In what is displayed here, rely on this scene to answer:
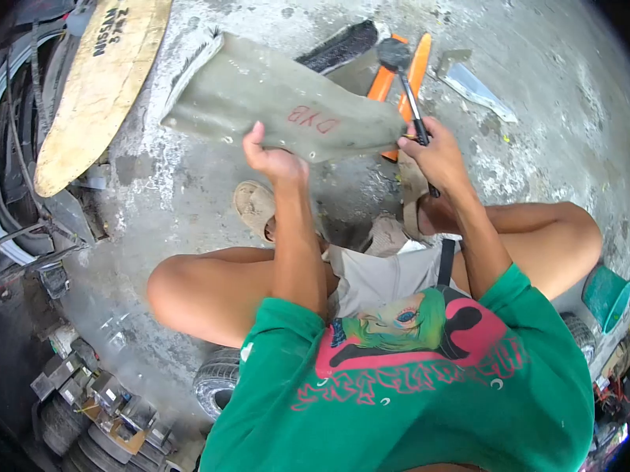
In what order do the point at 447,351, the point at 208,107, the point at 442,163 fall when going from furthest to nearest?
the point at 442,163 > the point at 208,107 > the point at 447,351

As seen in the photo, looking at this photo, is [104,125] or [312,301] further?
[104,125]

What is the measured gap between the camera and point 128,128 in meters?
0.647

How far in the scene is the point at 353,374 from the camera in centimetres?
21.3

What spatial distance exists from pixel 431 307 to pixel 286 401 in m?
0.226

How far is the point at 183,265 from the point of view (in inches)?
13.62

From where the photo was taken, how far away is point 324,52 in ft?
1.585

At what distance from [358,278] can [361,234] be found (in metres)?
0.271

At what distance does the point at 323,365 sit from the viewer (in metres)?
0.270

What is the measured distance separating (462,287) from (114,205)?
1210mm

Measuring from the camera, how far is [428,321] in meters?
0.292

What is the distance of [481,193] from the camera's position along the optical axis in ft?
1.920

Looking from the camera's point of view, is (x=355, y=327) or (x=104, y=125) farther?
(x=104, y=125)

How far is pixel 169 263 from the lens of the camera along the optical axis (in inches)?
13.65

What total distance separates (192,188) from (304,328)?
0.620 metres

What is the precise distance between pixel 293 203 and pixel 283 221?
2.9 cm

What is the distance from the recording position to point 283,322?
0.314m

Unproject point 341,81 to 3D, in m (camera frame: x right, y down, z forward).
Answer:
(0.071, -0.406, 0.537)

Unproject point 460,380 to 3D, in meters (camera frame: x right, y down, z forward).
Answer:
(0.143, 0.137, 0.171)

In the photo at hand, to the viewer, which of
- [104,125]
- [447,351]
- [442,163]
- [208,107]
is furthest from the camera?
[104,125]

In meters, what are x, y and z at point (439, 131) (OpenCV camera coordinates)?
(0.178, -0.151, 0.289)

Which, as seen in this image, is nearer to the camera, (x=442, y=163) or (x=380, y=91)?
(x=442, y=163)

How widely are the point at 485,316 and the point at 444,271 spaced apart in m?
0.153
